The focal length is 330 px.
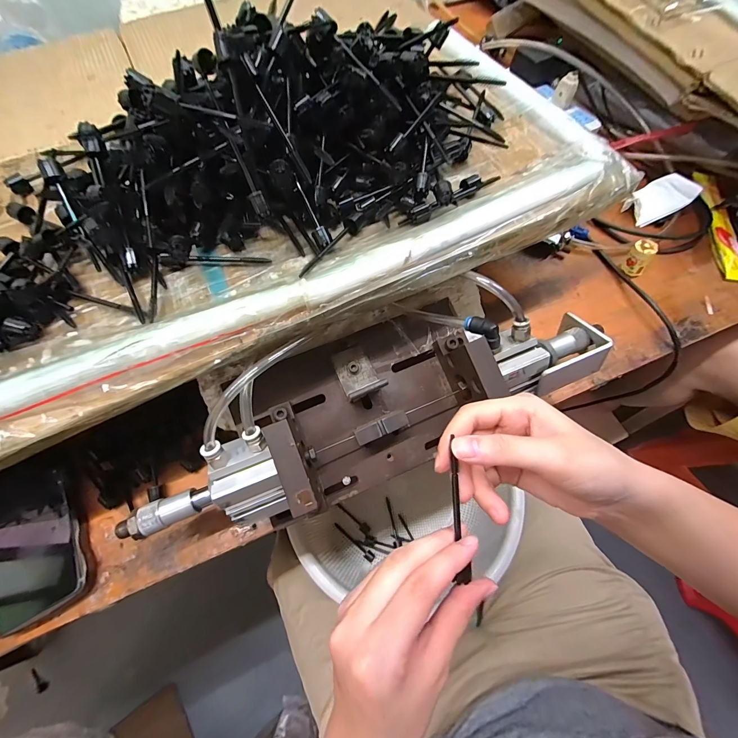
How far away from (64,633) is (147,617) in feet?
0.704

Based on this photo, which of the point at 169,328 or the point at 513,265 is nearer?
the point at 169,328

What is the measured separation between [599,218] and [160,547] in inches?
26.99

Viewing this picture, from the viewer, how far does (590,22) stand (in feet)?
1.689

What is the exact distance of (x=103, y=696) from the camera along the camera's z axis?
2.680ft

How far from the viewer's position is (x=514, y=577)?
0.473 meters

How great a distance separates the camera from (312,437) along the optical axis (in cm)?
31.9

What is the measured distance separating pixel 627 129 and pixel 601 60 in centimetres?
11.5

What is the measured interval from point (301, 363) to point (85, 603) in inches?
11.95

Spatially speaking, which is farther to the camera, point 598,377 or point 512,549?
point 512,549

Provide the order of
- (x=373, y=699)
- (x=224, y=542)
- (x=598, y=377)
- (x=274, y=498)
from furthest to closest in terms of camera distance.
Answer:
(x=598, y=377) > (x=224, y=542) > (x=274, y=498) > (x=373, y=699)

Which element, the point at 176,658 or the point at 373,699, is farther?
the point at 176,658

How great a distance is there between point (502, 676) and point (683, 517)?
294 mm

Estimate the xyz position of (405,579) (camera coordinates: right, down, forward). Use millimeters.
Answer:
(20, 117, 182)

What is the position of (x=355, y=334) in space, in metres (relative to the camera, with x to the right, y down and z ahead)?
(-0.014, -0.036, 0.339)

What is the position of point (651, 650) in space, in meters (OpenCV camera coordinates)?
(0.313, 0.312, 0.364)

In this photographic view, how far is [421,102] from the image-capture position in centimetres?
27.4

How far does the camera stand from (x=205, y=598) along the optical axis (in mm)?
898

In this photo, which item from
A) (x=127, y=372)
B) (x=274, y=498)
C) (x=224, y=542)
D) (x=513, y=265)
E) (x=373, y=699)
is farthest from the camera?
(x=513, y=265)

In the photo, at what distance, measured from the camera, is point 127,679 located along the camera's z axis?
2.752ft

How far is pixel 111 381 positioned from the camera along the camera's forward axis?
0.230 m

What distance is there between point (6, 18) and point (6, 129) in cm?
28.9

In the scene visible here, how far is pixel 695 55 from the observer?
0.414 metres
